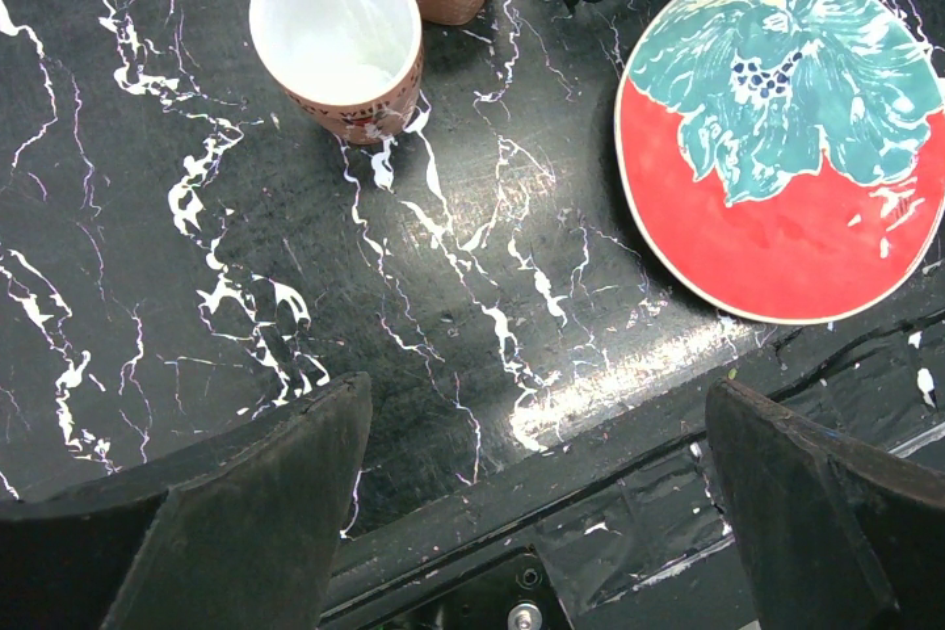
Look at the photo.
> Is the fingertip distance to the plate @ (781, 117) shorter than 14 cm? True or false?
false
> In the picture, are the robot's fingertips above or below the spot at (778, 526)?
above
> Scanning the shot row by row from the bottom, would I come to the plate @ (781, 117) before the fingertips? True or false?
false
